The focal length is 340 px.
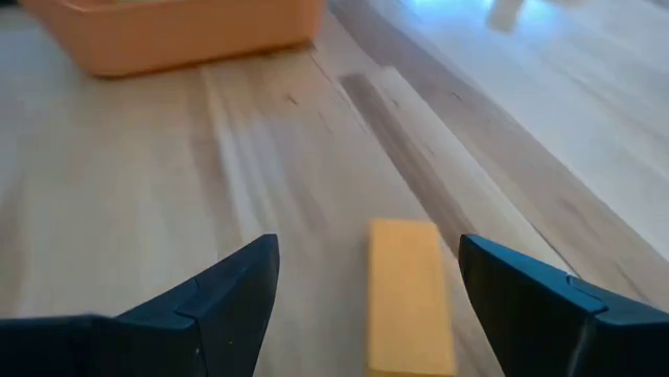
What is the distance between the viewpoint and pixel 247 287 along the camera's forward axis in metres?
0.079

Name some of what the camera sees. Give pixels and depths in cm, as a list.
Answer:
- orange bar [407, 298]: 12.6 cm

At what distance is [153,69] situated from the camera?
239mm

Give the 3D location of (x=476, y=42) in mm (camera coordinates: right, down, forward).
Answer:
(107, -117, 271)

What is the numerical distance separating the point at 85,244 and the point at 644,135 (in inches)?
12.23

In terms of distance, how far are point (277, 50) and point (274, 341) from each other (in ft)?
0.701

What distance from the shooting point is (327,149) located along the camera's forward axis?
19.6cm

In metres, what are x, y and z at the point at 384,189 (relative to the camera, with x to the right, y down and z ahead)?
(0.022, 0.000, 0.178)

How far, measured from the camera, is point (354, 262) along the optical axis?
152 mm

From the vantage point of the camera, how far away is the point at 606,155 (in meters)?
0.193

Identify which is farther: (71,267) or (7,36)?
(7,36)

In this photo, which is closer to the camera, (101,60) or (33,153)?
(33,153)

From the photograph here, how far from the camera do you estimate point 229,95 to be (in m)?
0.228

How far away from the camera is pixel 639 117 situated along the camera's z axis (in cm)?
21.4

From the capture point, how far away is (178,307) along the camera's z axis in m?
0.062

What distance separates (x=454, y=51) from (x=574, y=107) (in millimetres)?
93

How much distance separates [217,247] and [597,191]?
19.3 centimetres

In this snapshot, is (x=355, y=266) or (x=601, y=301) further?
(x=355, y=266)
